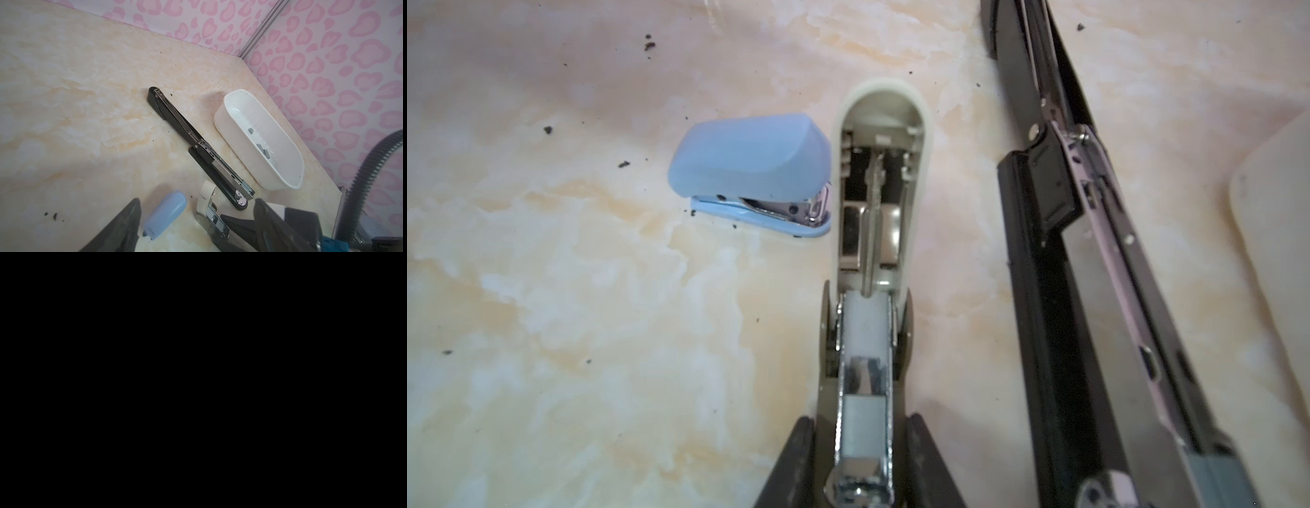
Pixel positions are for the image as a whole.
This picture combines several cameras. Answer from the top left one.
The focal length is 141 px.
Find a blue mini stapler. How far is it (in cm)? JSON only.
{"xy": [166, 214], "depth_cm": 17.6}
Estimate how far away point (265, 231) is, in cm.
7.9
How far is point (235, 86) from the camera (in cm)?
54.5
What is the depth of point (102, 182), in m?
0.189
